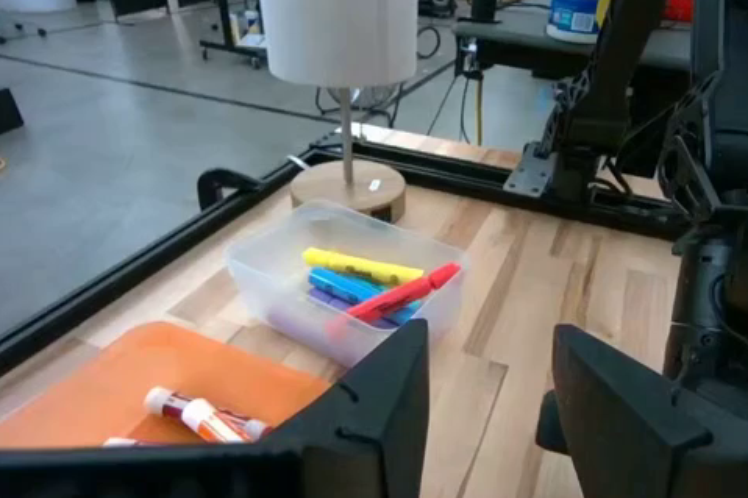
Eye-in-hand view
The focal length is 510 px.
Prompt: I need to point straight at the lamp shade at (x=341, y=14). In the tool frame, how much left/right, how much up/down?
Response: 4.3 inches to the left / 4.1 inches up

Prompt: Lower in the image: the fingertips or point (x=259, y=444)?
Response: point (x=259, y=444)

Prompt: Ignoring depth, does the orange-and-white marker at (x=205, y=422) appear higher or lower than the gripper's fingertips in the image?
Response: lower

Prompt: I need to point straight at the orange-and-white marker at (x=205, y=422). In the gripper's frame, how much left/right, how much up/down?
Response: 6.7 inches to the left / 6.1 inches down

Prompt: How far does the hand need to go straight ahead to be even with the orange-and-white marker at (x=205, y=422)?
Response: 6.7 inches

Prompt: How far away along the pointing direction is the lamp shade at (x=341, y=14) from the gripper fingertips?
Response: 15.6 inches

